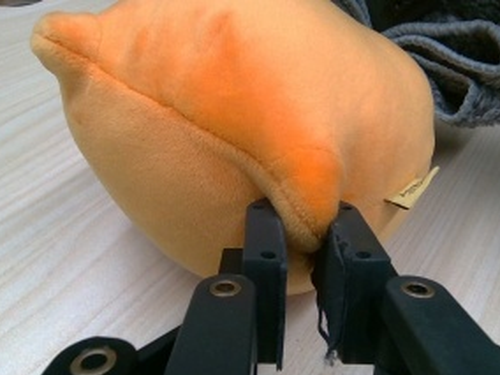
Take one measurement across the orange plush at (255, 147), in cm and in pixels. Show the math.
Actual size: about 12.3 cm
Endpoints: (80, 147), (432, 147)
Size in the image = 432 - 80 = 352 px
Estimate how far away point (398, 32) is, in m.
0.179
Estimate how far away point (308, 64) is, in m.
0.094
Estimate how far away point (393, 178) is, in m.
0.124
